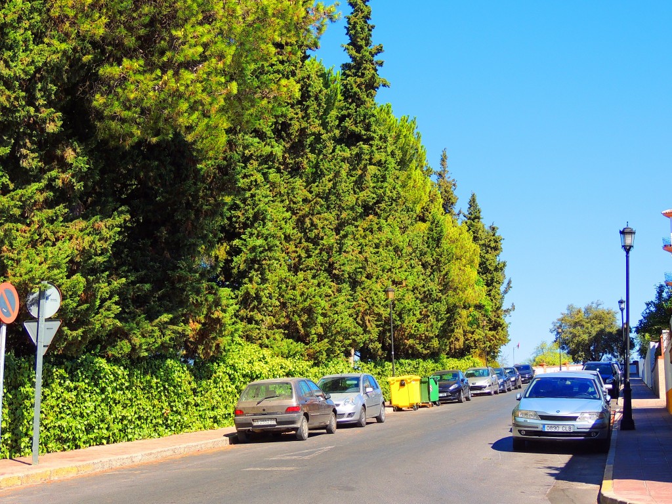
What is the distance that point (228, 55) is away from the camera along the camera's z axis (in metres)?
15.8

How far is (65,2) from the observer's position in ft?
48.0

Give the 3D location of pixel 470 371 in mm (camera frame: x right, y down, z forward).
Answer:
(8640, 7711, 49812)

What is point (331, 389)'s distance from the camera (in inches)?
981

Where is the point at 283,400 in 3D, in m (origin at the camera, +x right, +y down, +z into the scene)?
(-1.30, 3.65, 18.98)

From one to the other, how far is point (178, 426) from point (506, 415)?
12.6 metres

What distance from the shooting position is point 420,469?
13.0m

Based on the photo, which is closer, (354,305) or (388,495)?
(388,495)

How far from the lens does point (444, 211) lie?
225 feet

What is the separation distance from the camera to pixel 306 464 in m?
13.9

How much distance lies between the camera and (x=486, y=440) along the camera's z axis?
59.3ft

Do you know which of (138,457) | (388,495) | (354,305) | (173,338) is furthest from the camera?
(354,305)

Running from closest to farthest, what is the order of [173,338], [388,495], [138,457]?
[388,495] → [138,457] → [173,338]

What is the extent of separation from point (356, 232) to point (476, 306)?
102ft

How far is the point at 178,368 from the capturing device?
2041 cm

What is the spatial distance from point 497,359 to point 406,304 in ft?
128

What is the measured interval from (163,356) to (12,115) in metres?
8.00

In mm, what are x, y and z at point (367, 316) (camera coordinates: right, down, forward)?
(1585, 3219, 38531)

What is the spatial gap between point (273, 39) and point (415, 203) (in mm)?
35508

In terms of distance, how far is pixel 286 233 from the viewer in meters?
29.0

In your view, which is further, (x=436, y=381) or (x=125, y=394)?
(x=436, y=381)

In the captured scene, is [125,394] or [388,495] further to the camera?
[125,394]

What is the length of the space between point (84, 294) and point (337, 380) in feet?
35.8
